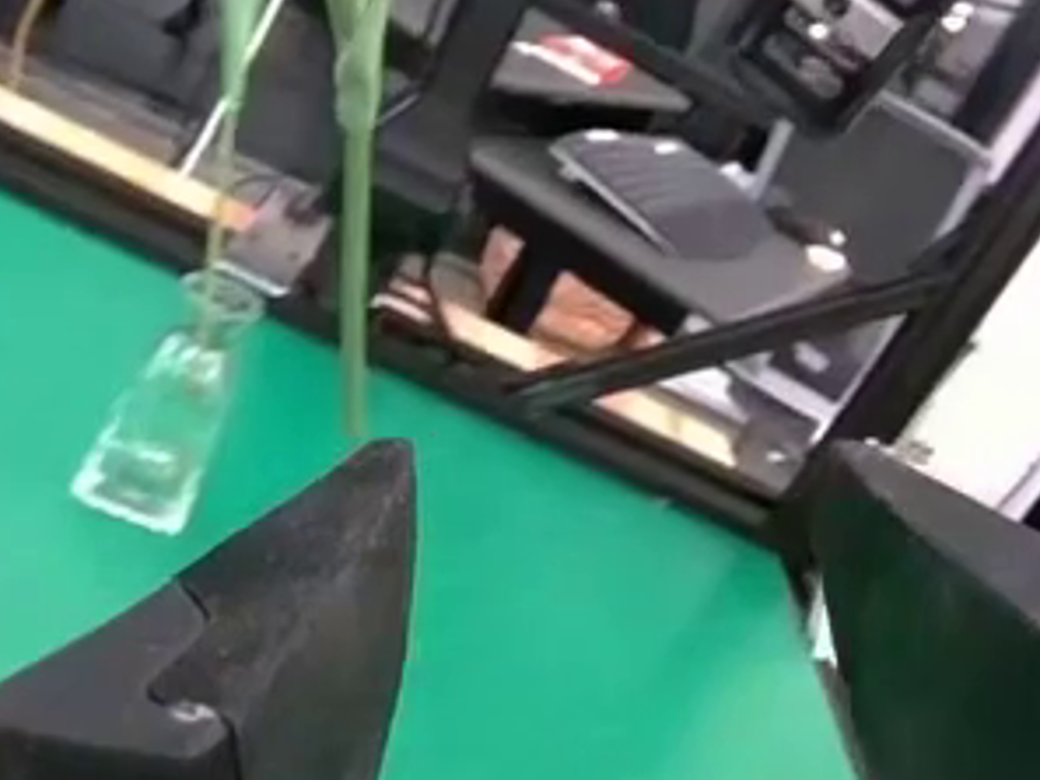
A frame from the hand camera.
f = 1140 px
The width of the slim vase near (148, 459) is 4.1 centimetres.
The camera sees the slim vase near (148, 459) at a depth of 50.5 centimetres.
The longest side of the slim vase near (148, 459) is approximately 11.7 centimetres.
